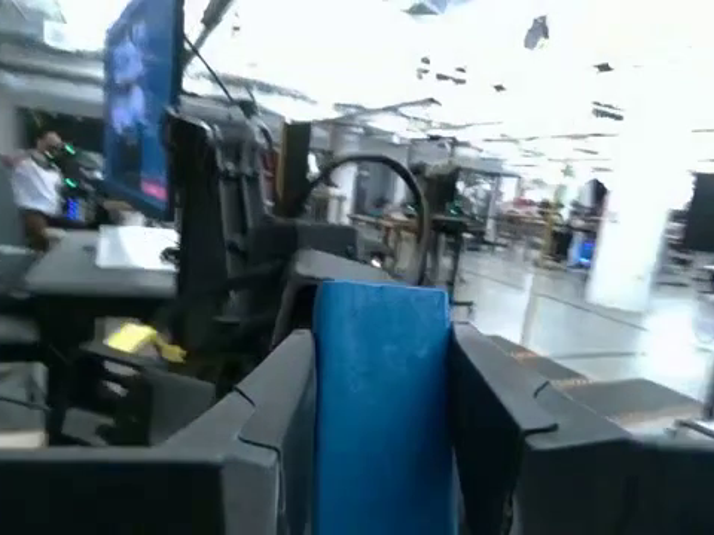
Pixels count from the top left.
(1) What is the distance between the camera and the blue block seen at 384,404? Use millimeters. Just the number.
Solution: 96
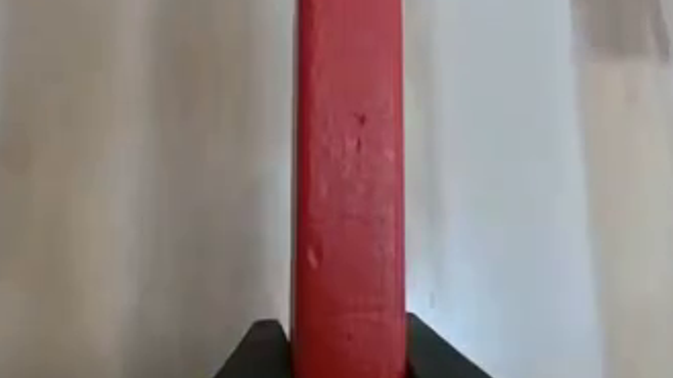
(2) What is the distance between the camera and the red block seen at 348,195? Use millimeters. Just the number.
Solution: 88
